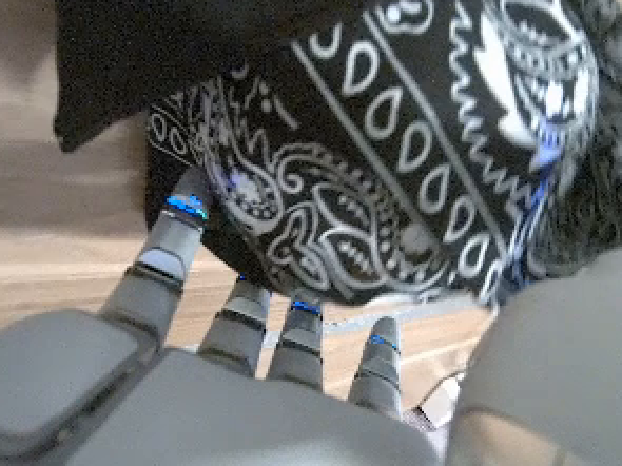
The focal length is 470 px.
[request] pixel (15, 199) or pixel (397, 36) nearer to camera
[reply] pixel (397, 36)
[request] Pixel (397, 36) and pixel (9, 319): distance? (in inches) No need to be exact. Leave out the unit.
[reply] 8
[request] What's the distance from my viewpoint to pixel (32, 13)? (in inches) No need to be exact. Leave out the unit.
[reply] 6
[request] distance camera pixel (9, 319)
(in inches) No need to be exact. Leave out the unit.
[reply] 9
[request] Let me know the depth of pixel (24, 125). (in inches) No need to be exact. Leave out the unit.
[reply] 7
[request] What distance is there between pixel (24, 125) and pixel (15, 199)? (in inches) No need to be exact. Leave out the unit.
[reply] 1
